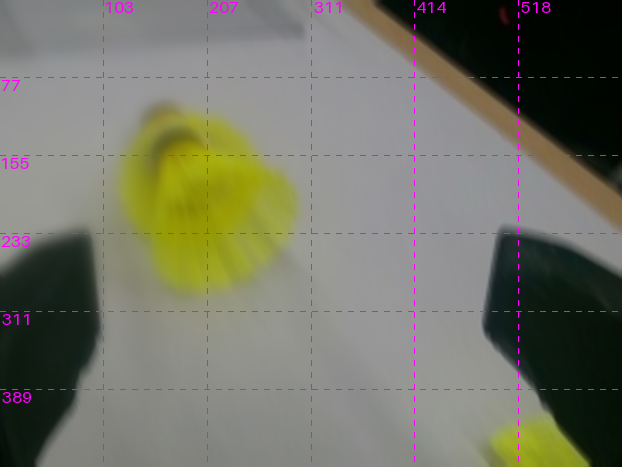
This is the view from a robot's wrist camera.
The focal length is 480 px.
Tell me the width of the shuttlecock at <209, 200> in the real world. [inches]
3.2
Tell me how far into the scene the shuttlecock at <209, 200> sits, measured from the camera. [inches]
9.0
